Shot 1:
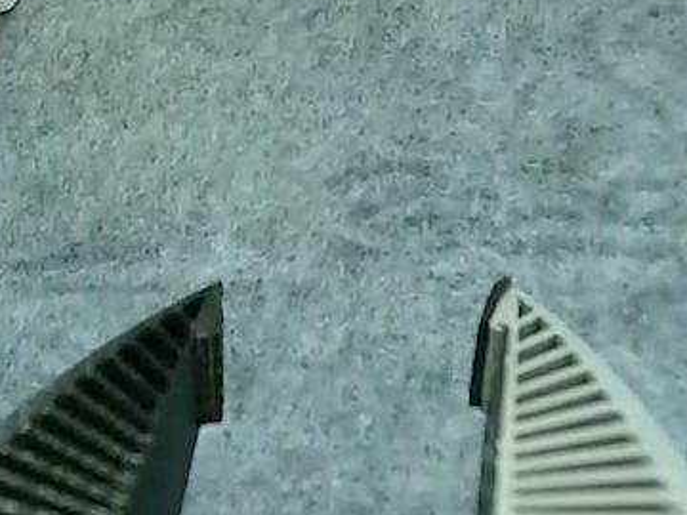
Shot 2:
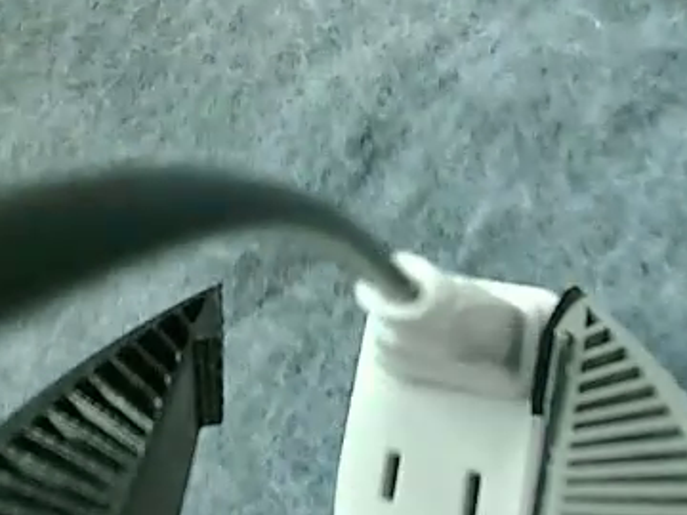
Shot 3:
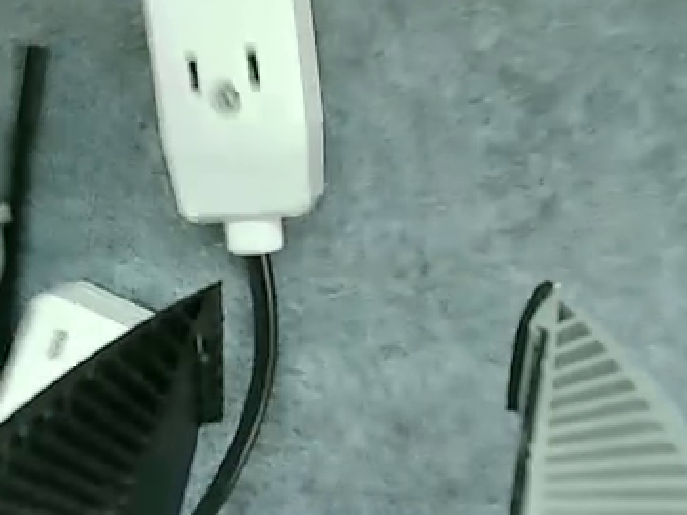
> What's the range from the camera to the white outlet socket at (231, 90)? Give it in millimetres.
About 149 millimeters.
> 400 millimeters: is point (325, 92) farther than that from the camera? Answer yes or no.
No.
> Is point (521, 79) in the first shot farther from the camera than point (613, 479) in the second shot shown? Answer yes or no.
Yes.
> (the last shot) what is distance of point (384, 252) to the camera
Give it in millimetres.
About 169 millimeters.
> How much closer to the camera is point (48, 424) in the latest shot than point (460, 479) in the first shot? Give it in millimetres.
47 millimeters.
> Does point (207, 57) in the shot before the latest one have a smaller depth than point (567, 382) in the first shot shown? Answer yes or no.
No.
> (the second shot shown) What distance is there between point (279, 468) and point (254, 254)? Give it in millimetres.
About 39 millimeters.
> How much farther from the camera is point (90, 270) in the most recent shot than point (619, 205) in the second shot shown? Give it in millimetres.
30 millimeters.
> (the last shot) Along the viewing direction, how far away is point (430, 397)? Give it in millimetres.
About 173 millimeters.
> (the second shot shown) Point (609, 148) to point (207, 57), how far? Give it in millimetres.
About 80 millimeters.
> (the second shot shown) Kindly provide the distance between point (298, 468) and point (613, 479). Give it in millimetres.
About 73 millimeters.
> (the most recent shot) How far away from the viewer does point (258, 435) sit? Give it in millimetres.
About 176 millimeters.
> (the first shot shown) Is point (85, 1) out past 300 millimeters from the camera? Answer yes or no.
No.
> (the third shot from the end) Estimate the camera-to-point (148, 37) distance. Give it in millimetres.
About 181 millimeters.
